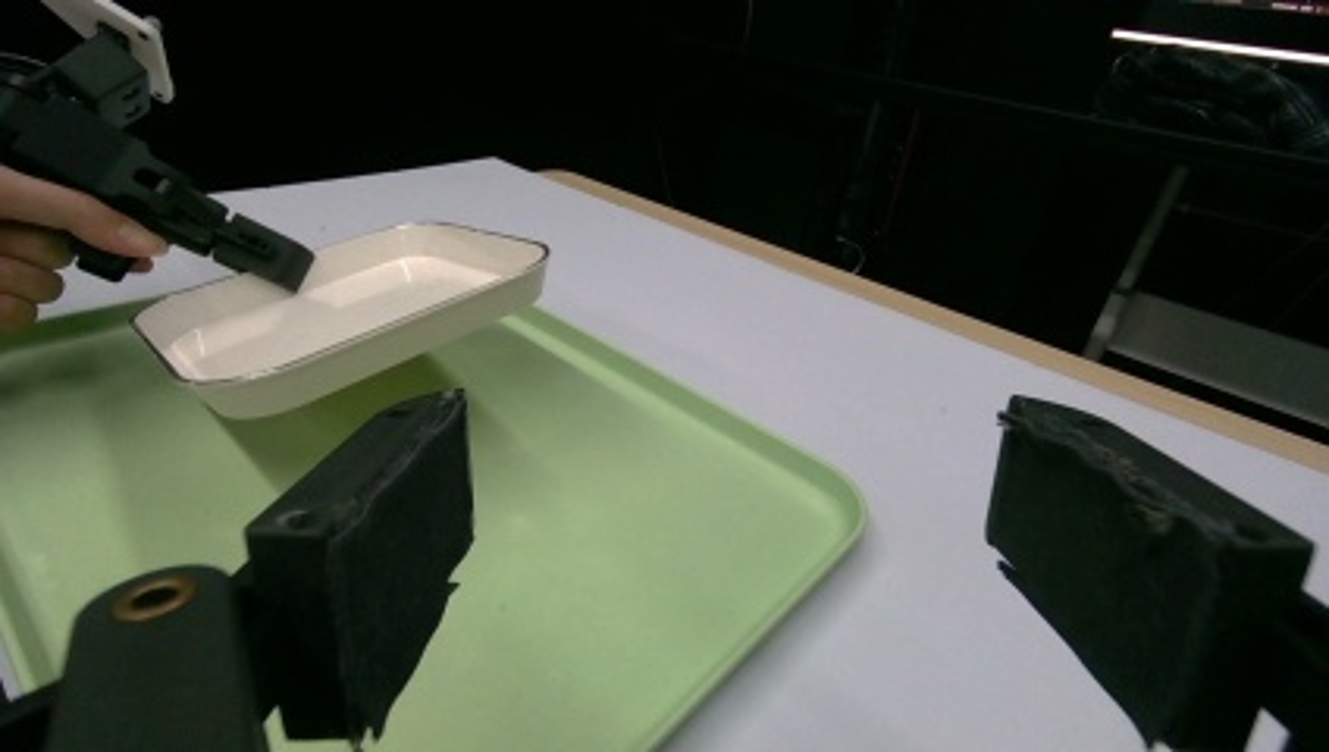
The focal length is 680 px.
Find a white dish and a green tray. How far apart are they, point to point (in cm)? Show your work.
White dish: pixel (409, 286), depth ≈ 36.7 cm
Green tray: pixel (666, 524), depth ≈ 28.5 cm
Difference across the image ≈ 17.7 cm
Depth difference = 36.7 - 28.5 = 8.2 cm
Total distance = √(difference across the image² + depth difference²) = √(17.7² + 8.2²) = 19.5 cm
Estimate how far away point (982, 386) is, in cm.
42.6
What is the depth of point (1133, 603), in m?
0.071
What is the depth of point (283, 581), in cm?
6.1
